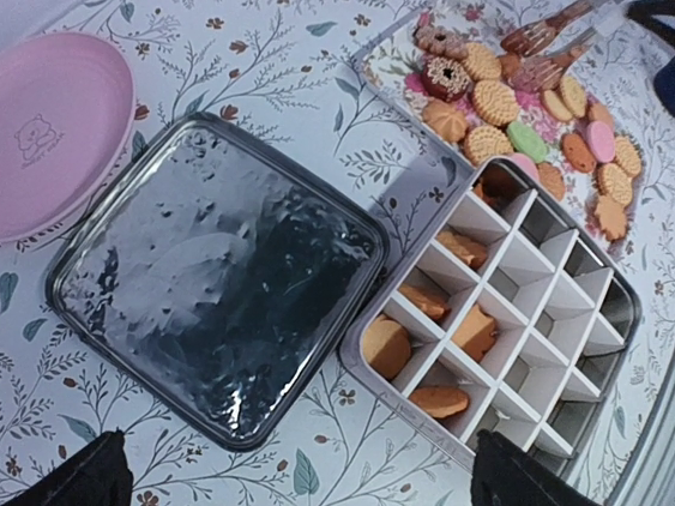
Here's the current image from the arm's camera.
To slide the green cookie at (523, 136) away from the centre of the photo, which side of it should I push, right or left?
left

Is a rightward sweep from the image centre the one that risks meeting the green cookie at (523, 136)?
yes

